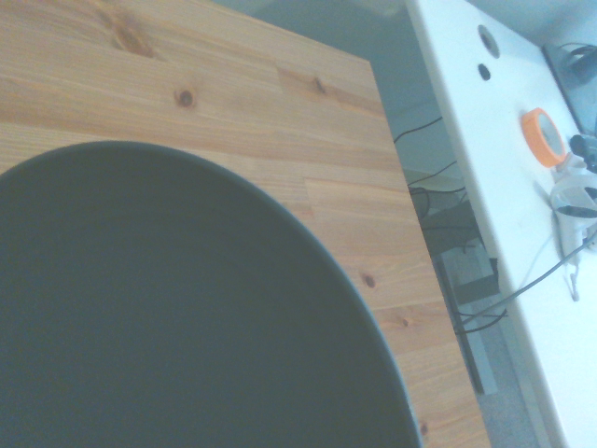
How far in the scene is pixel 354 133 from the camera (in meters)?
0.654

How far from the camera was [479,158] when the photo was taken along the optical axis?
847mm

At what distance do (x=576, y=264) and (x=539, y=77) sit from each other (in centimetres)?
48.1

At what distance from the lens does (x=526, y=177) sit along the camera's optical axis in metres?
0.947

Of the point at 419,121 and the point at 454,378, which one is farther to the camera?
the point at 419,121

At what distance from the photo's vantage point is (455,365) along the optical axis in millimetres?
631

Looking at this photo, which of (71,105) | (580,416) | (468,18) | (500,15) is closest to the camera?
(71,105)

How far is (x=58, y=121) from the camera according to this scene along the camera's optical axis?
1.299 feet

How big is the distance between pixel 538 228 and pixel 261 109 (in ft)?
1.833

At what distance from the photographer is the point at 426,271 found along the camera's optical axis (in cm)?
65.6

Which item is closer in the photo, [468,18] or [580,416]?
[580,416]

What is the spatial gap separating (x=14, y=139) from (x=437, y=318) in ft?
1.515

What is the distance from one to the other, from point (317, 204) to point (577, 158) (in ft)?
2.313

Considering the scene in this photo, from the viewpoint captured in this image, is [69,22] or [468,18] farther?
[468,18]

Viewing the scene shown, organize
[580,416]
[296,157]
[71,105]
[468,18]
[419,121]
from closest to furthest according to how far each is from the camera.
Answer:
[71,105], [296,157], [580,416], [468,18], [419,121]

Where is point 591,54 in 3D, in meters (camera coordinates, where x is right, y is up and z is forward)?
(0.707, 0.421, 1.358)

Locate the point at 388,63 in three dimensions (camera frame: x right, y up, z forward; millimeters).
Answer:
(218, 395, 1334)

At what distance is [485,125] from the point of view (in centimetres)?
90.7

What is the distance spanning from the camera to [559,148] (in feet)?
3.413

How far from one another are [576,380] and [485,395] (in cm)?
140.6

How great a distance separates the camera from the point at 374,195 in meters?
0.638

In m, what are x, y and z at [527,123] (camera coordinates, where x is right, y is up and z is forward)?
(0.414, 0.192, 1.017)

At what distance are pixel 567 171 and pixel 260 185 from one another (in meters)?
0.740
